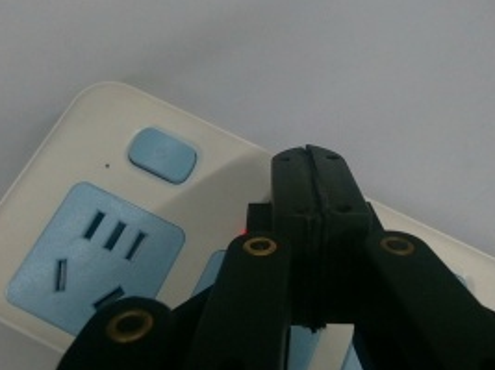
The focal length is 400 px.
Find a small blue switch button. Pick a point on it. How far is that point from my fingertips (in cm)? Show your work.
Where the fingertips would meet: at (303, 178), depth ≈ 11.2 cm
Small blue switch button: at (162, 154), depth ≈ 11.3 cm
Forward = object depth - fingertip depth = 11.3 - 11.2 = 0.1 cm
Right of the fingertips ≈ -4.0 cm
Down from the fingertips ≈ -0.7 cm
Straight-line distance = √(forward² + right² + down²) = √(0.1² + (-4.0)² + (-0.7)²) = 4.1 cm
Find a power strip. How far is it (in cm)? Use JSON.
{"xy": [115, 221], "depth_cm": 10.6}
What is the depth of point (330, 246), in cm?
7.9
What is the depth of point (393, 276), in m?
0.064
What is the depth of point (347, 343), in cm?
8.7
